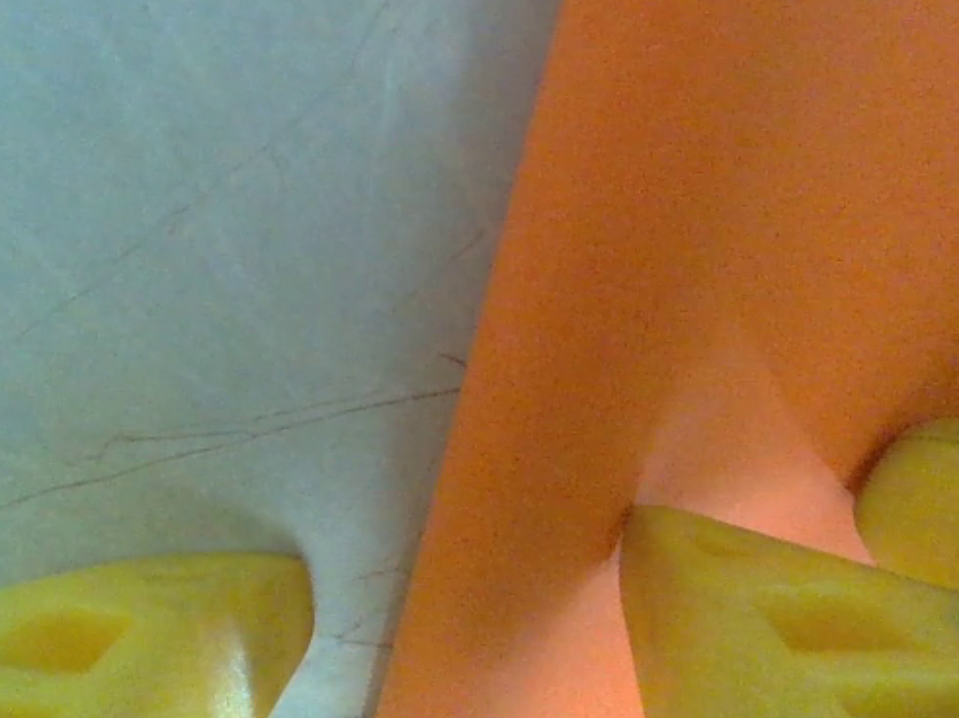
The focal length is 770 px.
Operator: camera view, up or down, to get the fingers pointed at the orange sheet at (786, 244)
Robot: up
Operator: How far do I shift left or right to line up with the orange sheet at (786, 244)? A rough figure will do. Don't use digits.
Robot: right: thirty-one millimetres
